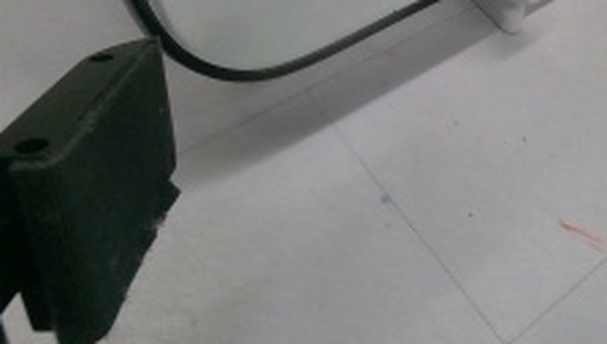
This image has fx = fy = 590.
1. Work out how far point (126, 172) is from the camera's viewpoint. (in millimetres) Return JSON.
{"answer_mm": 87}
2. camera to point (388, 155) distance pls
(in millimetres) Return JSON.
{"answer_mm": 172}
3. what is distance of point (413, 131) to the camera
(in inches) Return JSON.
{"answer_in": 6.9}
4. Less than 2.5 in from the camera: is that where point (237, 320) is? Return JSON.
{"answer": false}
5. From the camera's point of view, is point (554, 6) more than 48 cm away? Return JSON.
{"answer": false}
